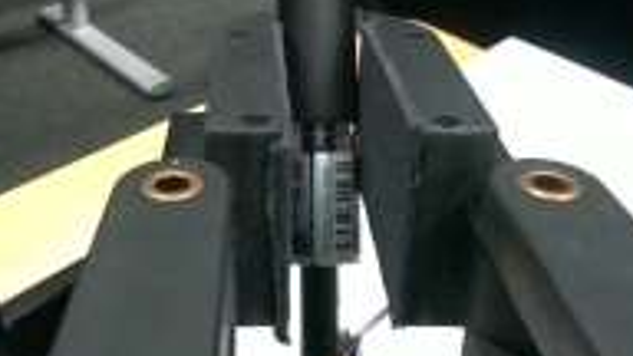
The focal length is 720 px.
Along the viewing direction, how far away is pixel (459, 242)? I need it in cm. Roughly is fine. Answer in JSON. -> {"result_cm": 9}
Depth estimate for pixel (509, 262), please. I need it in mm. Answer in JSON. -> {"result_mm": 73}
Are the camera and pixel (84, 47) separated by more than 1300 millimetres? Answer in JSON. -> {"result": true}
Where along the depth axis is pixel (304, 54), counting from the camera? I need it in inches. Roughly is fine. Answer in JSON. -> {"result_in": 4}
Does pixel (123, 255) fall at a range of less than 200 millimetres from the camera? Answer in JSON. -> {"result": true}
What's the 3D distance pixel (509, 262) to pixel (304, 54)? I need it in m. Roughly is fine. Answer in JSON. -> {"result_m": 0.04}
